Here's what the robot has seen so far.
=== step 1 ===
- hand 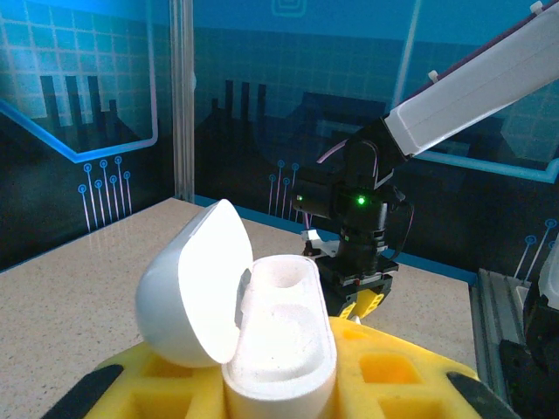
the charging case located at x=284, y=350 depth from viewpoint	6.5 cm
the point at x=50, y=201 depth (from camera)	61.7 cm
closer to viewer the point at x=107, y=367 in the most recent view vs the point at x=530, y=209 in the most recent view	the point at x=107, y=367 in the most recent view
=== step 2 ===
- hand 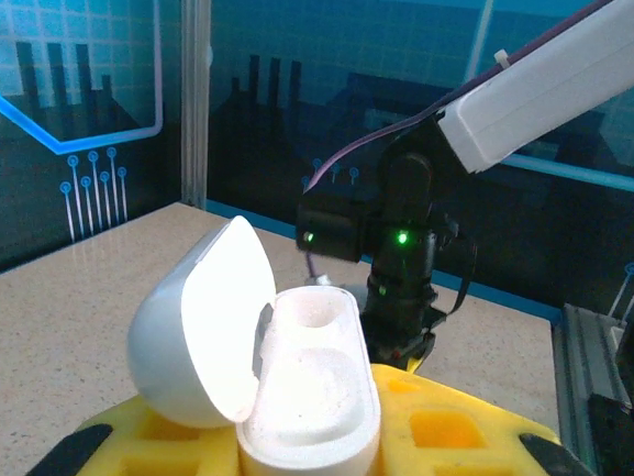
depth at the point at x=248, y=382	6.5 cm
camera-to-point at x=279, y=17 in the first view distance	68.8 cm
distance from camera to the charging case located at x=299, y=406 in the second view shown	6.6 cm
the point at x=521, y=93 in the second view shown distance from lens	30.0 cm
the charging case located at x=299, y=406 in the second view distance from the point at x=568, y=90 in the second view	31.2 cm
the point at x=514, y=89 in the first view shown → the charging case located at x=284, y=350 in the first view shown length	35.2 cm
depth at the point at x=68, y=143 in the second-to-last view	62.2 cm
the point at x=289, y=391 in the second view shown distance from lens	6.9 cm
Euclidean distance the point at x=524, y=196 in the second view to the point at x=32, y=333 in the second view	68.6 cm
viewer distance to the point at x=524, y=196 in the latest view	65.3 cm
